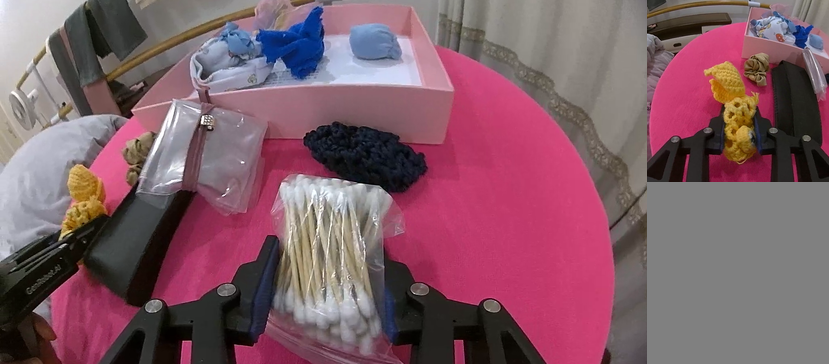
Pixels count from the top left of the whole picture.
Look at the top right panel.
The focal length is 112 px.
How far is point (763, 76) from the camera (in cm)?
16.3
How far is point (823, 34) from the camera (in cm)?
30.3
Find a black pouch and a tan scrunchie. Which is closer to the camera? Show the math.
Black pouch: at (794, 99), depth ≈ 12.3 cm
Tan scrunchie: at (756, 67), depth ≈ 16.3 cm
Depths: 12.3 < 16.3
Closer: black pouch
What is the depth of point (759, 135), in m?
0.075
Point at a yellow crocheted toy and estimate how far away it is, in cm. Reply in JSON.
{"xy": [737, 117], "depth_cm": 9.3}
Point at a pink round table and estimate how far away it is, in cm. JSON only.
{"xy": [689, 95], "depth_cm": 14.6}
